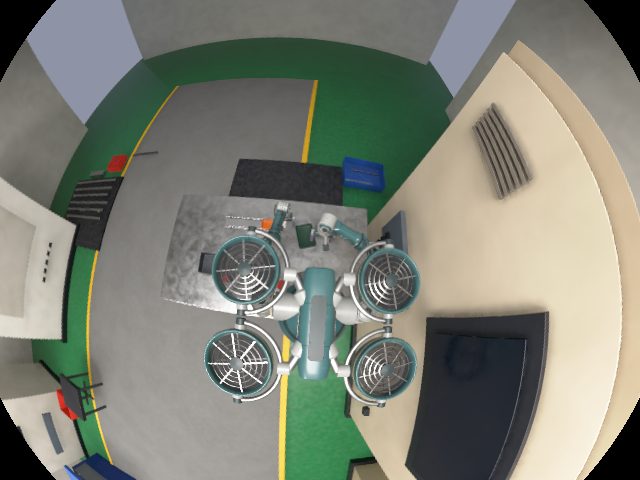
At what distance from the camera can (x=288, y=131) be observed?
8.338 ft

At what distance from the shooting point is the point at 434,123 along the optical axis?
3031mm

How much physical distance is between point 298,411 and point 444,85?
670.1cm

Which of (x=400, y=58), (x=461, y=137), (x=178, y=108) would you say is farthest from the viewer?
(x=400, y=58)

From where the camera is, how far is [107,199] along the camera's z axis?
1.950 meters

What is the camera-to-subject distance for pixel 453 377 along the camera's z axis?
1.689 ft

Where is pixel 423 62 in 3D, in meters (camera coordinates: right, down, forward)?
(2.792, -4.788, 3.917)

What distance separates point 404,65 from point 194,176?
5191mm

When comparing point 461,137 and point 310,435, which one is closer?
point 461,137

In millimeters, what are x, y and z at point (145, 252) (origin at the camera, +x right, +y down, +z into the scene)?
(-1982, 142, 1877)

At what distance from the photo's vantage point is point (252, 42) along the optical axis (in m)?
3.487

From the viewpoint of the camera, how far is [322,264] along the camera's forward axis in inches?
47.74

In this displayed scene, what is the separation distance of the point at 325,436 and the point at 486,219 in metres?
2.343

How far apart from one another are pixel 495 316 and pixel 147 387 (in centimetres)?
295.3

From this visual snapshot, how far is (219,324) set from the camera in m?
1.785

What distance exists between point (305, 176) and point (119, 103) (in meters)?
5.033

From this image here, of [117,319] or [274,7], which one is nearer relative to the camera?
[117,319]

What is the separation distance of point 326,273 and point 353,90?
3.580m

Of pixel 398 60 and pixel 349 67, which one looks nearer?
pixel 349 67

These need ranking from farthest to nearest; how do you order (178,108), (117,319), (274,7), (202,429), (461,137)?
(274,7) > (178,108) > (117,319) > (202,429) > (461,137)

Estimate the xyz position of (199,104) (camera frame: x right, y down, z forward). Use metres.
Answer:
(-1.950, -2.193, 2.612)

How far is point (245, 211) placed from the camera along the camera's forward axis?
4.128ft

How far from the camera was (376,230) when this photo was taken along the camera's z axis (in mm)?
1634
